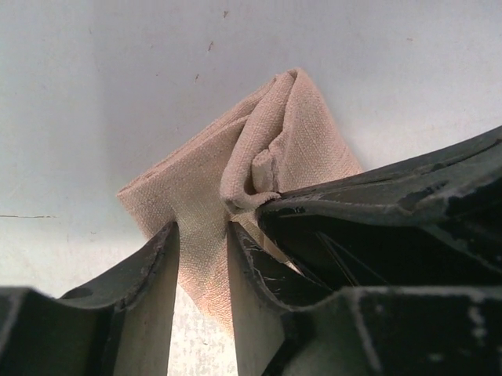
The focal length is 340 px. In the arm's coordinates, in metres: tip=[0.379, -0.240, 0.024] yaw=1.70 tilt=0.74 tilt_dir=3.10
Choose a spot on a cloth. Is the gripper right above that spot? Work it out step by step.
Cloth: pixel (270, 149)
Going straight down, the gripper lands at: (196, 226)
Offset right in the image: about 0.028 m
Offset up in the image: about 0.036 m
Image right, in the arm's axes = (cos(yaw), sin(yaw)) = (cos(1.70), sin(1.70)) = (-0.129, 0.992)
Image up, in the arm's axes = (-sin(yaw), cos(yaw)) = (-0.992, -0.129)
Move = offset right * image right + offset up * image up = 0.028 * (-0.129, 0.992) + 0.036 * (-0.992, -0.129) = (-0.039, 0.023) m
Target = tip + move = (0.379, -0.240) + (-0.039, 0.023) = (0.340, -0.217) m
Length of the move = sqrt((-0.039)^2 + 0.023^2) = 0.045 m
Lined up (within 0.02 m)? 0.045 >= 0.02, so no
